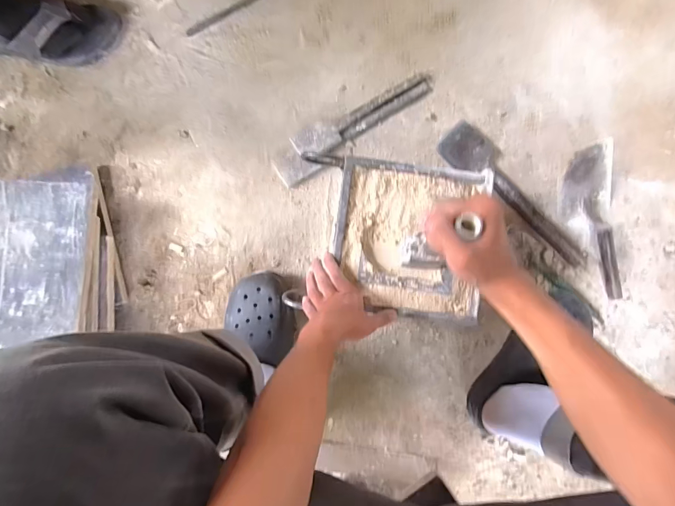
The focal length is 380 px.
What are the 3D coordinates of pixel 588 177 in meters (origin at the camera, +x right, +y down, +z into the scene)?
(0.450, -0.135, 0.654)

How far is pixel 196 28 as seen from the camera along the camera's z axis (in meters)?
0.761

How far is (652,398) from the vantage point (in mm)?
287

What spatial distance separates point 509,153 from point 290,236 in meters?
0.437

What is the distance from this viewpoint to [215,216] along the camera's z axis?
71.3cm

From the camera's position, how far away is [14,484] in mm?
175

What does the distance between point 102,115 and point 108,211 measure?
0.611 feet

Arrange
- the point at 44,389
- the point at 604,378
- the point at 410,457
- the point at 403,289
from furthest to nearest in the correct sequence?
the point at 410,457 → the point at 403,289 → the point at 604,378 → the point at 44,389

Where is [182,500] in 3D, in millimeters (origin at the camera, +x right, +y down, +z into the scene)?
(-94, 152, 243)

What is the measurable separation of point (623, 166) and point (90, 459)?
2.841ft

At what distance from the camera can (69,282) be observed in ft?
2.041

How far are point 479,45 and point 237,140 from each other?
19.73 inches

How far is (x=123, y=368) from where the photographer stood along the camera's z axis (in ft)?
0.785

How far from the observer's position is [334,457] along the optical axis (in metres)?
0.603

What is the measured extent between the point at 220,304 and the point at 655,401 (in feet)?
2.039

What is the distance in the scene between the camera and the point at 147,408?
23.9 cm

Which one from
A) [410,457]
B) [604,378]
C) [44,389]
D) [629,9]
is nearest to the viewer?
[44,389]

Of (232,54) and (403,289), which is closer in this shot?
(403,289)

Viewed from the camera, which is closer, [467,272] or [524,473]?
[467,272]

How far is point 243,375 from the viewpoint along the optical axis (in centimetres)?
46.8

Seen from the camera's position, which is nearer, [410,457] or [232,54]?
[410,457]

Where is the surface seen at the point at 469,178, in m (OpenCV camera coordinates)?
(0.202, -0.114, 0.571)

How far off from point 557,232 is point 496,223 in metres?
0.437
